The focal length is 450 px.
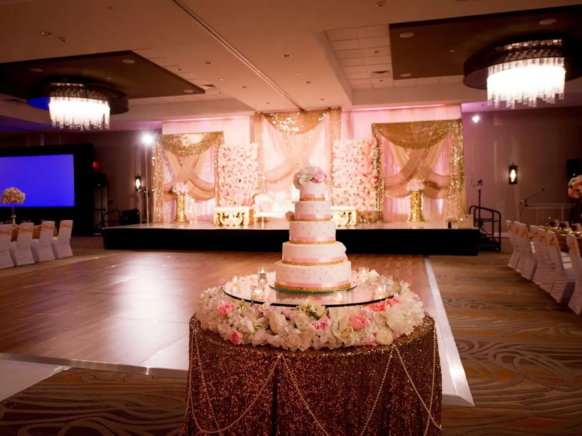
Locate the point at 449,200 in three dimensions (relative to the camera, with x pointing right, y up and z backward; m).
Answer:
(4.09, 0.44, -11.59)

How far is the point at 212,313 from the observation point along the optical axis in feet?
7.17

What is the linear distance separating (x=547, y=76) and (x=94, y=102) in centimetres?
858

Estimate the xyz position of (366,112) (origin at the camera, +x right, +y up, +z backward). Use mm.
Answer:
(2070, 2869, -12275)

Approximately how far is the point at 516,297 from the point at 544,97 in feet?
17.6

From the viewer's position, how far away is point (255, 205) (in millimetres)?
11718

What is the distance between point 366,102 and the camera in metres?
11.3

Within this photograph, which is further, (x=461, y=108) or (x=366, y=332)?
(x=461, y=108)

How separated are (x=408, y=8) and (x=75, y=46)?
4586 mm

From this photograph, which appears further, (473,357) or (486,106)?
(486,106)

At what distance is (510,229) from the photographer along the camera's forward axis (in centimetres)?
757

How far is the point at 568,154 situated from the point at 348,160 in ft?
20.2

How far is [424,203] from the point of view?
1189cm

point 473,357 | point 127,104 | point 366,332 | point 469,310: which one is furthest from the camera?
point 127,104

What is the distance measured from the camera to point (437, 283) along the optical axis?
6.24 meters

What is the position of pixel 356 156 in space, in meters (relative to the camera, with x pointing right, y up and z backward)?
(1.70, 1.61, -11.70)

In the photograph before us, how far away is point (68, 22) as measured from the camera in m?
5.54

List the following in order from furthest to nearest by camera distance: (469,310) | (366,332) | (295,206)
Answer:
1. (469,310)
2. (295,206)
3. (366,332)

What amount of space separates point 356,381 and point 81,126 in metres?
10.1

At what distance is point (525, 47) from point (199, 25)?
193 inches

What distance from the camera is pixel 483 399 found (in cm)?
279

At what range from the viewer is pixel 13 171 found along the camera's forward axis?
16109 mm

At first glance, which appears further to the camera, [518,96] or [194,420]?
[518,96]
